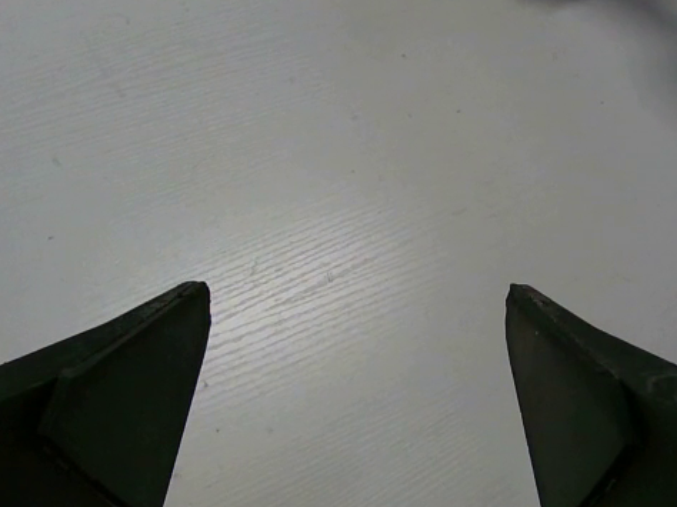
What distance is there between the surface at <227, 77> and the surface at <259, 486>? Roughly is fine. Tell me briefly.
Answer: It's about 27cm.
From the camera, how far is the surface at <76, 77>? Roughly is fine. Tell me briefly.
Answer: It's 39cm away.
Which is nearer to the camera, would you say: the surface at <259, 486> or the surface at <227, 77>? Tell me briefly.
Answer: The nearer one is the surface at <259, 486>.
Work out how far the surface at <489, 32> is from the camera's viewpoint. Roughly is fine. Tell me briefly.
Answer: Close to 44cm.
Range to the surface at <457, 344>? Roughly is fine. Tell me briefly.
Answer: Around 35cm.
